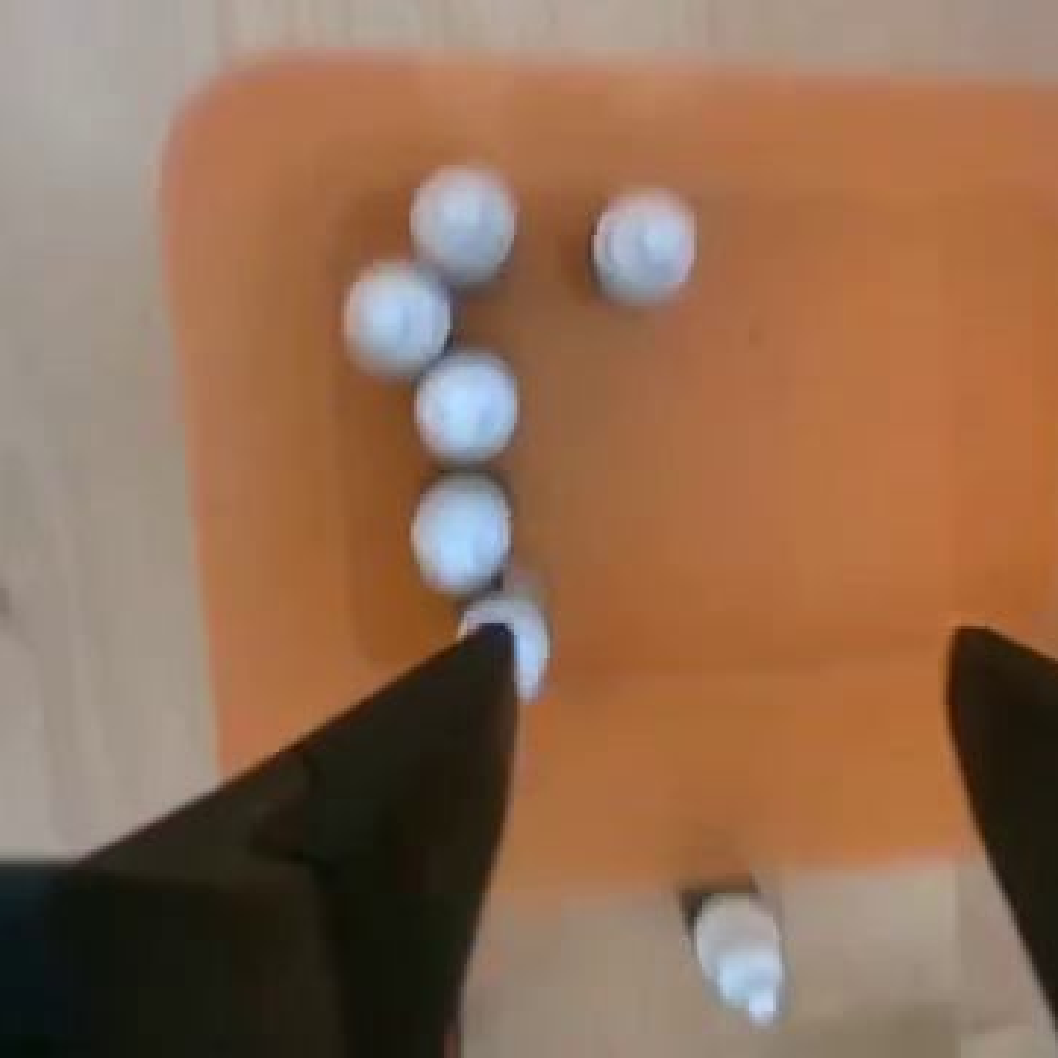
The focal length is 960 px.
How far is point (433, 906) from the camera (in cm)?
8.1
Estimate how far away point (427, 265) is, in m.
0.16
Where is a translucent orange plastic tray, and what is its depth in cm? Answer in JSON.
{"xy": [894, 383], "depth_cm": 21.3}
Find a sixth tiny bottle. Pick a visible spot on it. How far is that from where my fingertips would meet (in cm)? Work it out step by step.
Where the fingertips would meet: at (746, 694), depth: about 10.9 cm
Sixth tiny bottle: at (739, 947), depth: about 19.7 cm
Forward = object depth - fingertip depth = 19.7 - 10.9 = 8.8 cm
Right of the fingertips: about 0.7 cm
Down from the fingertips: about 6.8 cm
Distance = sqrt(forward^2 + right^2 + down^2) = sqrt(8.8^2 + 0.7^2 + 6.8^2) = 11.1 cm
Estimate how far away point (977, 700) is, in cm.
9.9
